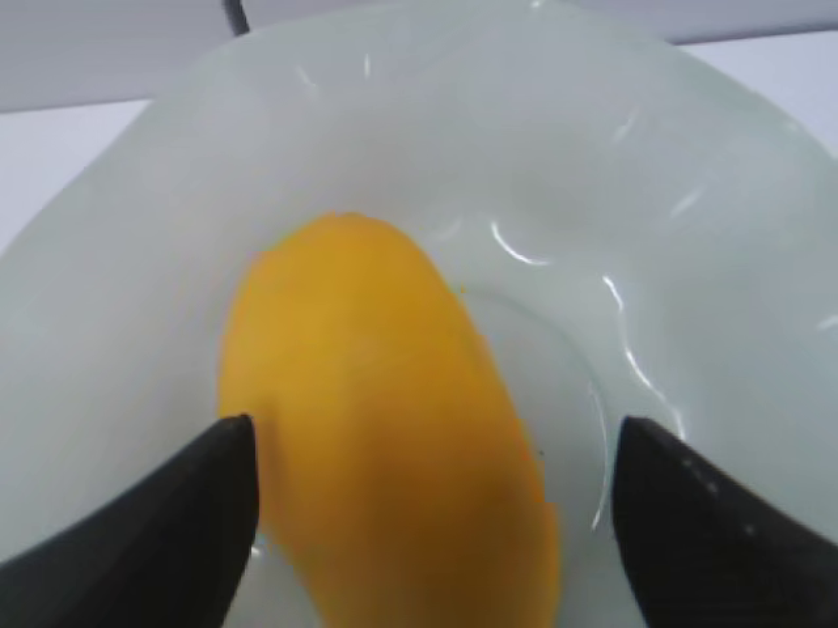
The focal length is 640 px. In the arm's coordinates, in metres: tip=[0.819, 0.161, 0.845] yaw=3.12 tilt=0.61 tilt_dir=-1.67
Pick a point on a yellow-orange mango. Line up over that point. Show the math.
Yellow-orange mango: at (380, 432)
Spot straight below the gripper: (431, 481)
Gap right in the picture ~ -0.009 m
Gap up in the picture ~ 0.009 m
Picture right, in the arm's axes = (cos(yaw), sin(yaw)) = (cos(3.12), sin(3.12)) = (-1.000, 0.022)
Picture up, in the arm's axes = (-sin(yaw), cos(yaw)) = (-0.022, -1.000)
Move = gap right * picture right + gap up * picture up = -0.009 * (-1.000, 0.022) + 0.009 * (-0.022, -1.000) = (0.009, -0.009) m
Target = tip + move = (0.819, 0.161) + (0.009, -0.009) = (0.828, 0.152) m
Length of the move = sqrt(0.009**2 + (-0.009)**2) = 0.013 m
Lined up already (within 0.02 m)? 0.013 < 0.02, so yes
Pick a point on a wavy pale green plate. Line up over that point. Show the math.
Wavy pale green plate: at (655, 196)
Spot straight below the gripper: (431, 481)
Gap right in the picture ~ 0.060 m
Gap up in the picture ~ 0.069 m
Picture right, in the arm's axes = (cos(yaw), sin(yaw)) = (cos(3.12), sin(3.12)) = (-1.000, 0.022)
Picture up, in the arm's axes = (-sin(yaw), cos(yaw)) = (-0.022, -1.000)
Move = gap right * picture right + gap up * picture up = 0.060 * (-1.000, 0.022) + 0.069 * (-0.022, -1.000) = (-0.062, -0.068) m
Target = tip + move = (0.819, 0.161) + (-0.062, -0.068) = (0.757, 0.093) m
Length of the move = sqrt((-0.062)**2 + (-0.068)**2) = 0.092 m
Lined up already (within 0.02 m)? 0.092 >= 0.02, so no
